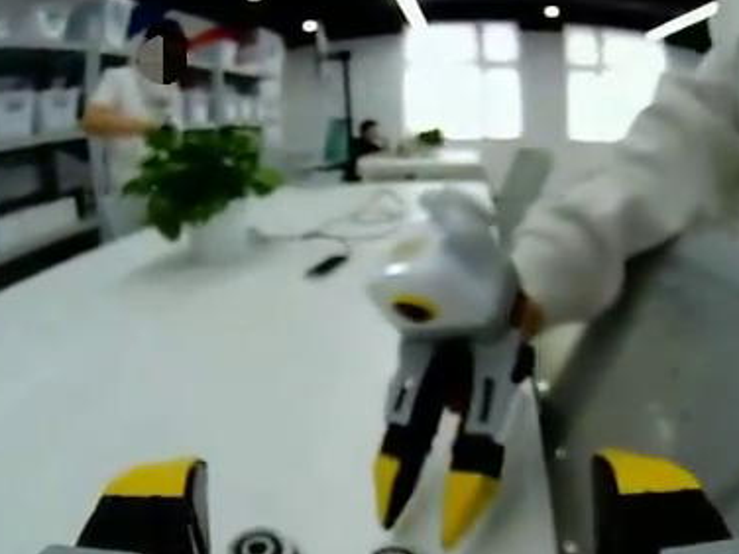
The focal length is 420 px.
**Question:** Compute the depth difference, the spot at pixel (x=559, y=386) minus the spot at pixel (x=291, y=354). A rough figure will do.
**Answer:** -0.13 m

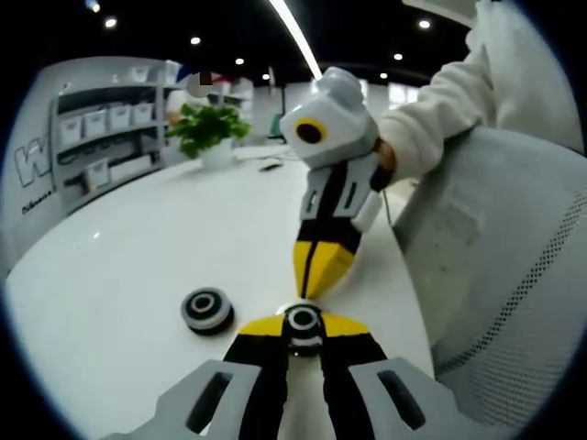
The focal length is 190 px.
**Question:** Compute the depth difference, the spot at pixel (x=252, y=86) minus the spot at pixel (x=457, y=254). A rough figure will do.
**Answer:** 3.87 m

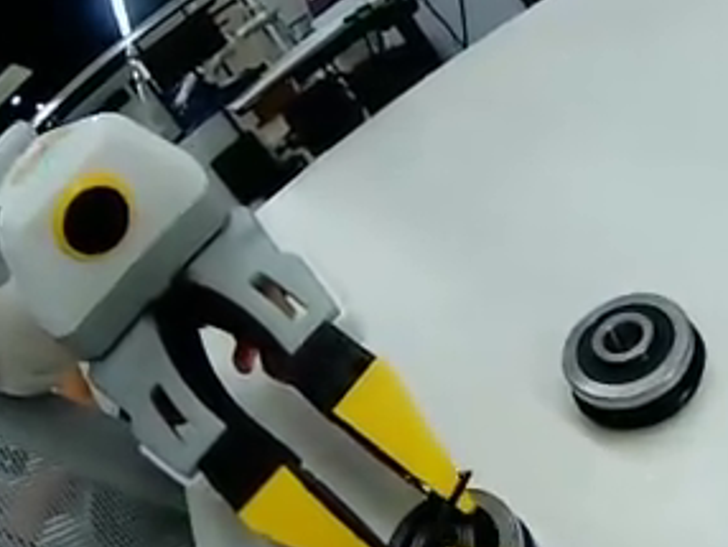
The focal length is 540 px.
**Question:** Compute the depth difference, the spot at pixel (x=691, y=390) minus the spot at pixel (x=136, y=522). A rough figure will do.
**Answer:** -0.12 m

